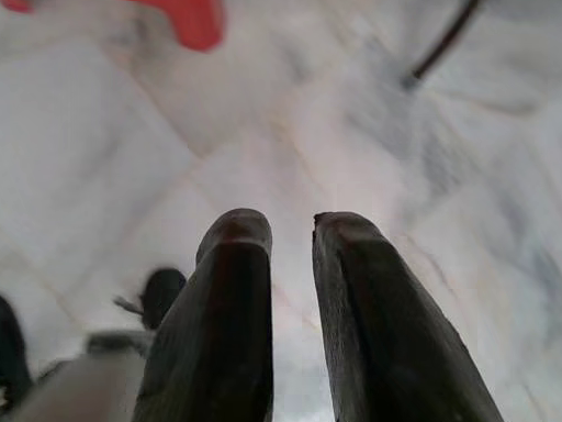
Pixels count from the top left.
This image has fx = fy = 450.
Tell me how far into the scene pixel (344, 103) sits, measured from the camera.
Approx. 68.8 cm.

Not the pixel distance, the real one: how far is pixel (222, 199) from pixel (446, 200)?
Approx. 35.3 cm.

How far does the camera sit from pixel (222, 199)?
Approx. 66.2 cm.

Find the depth of pixel (463, 137).
Approx. 72.1 cm.

what is the distance from camera to pixel (499, 52) minus the distance to pixel (113, 261)
Approx. 12.6 cm.

